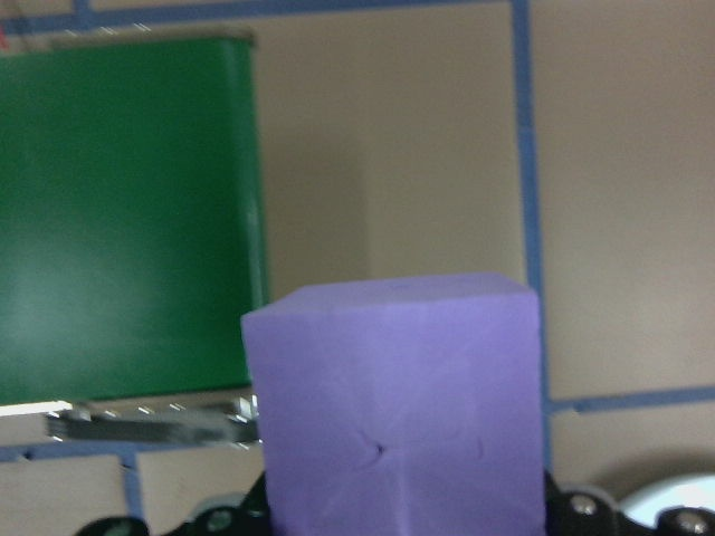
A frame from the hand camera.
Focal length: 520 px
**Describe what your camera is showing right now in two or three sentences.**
A purple block fills the lower middle of the view, close to the camera, with parts of a dark gripper at the bottom edge. Behind it is a tan surface marked with blue lines, with a large green rectangular object on the left. Part of a round white object shows in the lower right corner.

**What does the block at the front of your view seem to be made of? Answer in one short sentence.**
It seems to be made of soft foam.

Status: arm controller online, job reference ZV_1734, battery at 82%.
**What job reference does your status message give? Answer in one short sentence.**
The job reference is ZV_1734.

**distance camera the purple foam block at [397, 403]
Tell me briefly.**
I'd estimate 10.9 cm.

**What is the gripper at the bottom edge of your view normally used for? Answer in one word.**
Grasping

**How far is the purple foam block at [397, 403] located from the spot at pixel [368, 277]? Tell me briefly.**
Straight line: 18.6 cm.

**Give me the depth of the spot at pixel [375, 507]. Tell me briefly.**
The spot at pixel [375, 507] sits about 11.1 cm away.

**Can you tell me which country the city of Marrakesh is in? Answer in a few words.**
Morocco, in North Africa

